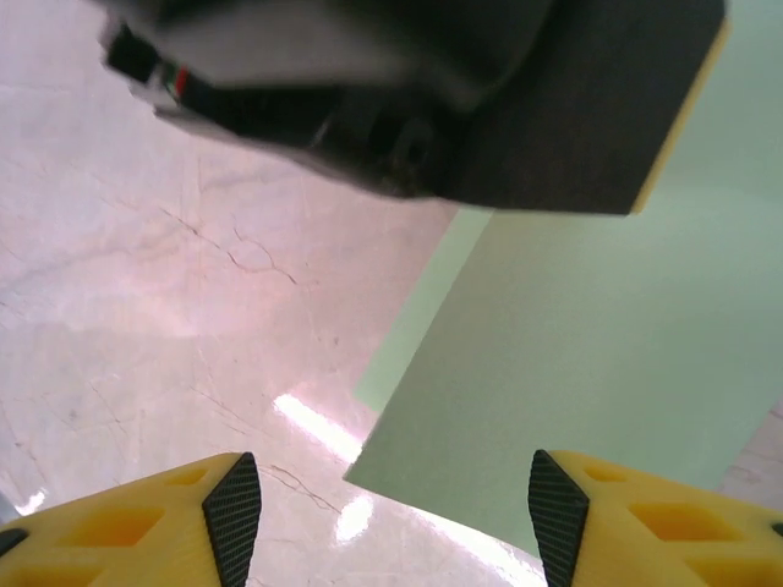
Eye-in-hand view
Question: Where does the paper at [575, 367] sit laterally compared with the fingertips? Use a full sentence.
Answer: Seen from the wrist camera, the paper at [575, 367] is offset from the fingertips by 0.053 m to the right.

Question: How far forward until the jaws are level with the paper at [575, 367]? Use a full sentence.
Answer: Measured along the approach axis, the fingertips are short of the paper at [575, 367] by 0.048 m.

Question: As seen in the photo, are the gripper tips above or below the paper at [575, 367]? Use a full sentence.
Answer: The gripper tips appear below the paper at [575, 367] in the photo.

